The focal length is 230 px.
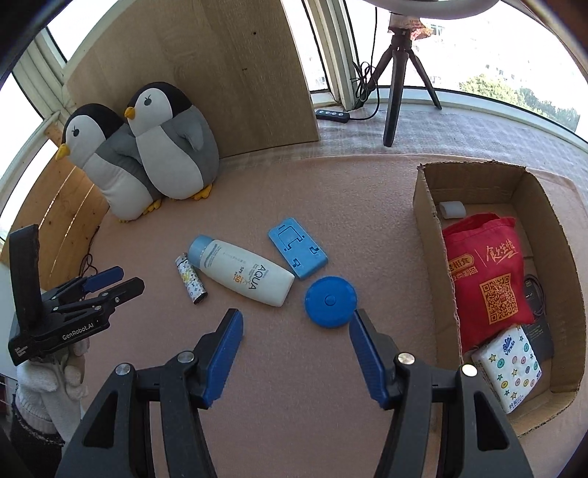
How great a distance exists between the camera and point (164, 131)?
24.7 centimetres

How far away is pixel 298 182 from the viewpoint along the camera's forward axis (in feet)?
0.999

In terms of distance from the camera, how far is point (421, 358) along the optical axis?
0.168 meters

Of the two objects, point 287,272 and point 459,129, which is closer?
point 287,272

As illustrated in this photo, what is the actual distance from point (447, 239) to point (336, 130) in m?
0.267

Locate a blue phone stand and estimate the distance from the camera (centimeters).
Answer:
[298,252], 24.6 centimeters

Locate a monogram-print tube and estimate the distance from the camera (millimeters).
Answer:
(191, 281), 266 millimeters

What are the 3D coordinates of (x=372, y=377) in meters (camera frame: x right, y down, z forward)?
(0.030, 0.047, 0.075)

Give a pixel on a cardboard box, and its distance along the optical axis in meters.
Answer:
(426, 206), 0.177 meters

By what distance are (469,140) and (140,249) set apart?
61.5cm

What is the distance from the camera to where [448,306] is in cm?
13.8

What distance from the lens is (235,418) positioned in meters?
0.186

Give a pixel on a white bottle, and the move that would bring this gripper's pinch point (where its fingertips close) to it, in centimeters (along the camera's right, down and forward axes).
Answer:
(246, 276), offset (-5.1, -1.5, 10.0)

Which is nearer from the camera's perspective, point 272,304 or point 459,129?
point 272,304

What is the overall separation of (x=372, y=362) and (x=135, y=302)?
365 millimetres

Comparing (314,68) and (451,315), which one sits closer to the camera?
(451,315)

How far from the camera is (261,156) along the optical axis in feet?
1.191

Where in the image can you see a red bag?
[485, 272]

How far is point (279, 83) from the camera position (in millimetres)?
266

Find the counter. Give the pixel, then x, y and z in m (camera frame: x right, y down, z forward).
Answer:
(368, 191), at (0.091, -0.079, 0.265)

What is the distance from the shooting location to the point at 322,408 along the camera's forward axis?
0.568 feet

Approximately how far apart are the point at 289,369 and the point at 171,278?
0.211m

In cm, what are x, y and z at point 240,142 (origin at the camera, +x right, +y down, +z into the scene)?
(-9.7, -20.1, 36.2)
